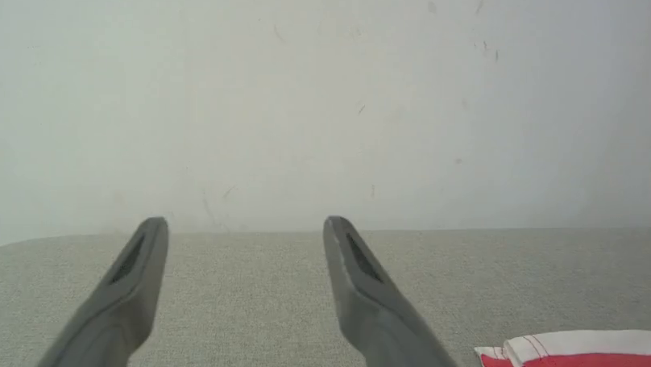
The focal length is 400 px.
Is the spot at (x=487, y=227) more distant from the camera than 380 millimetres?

yes

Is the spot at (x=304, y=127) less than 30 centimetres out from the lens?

no

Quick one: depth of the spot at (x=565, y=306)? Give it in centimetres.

36.0 centimetres

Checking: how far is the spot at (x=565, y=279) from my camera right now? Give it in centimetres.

40.5 centimetres

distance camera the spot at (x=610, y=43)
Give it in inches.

23.5 inches

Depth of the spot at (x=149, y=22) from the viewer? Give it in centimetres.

51.0 centimetres

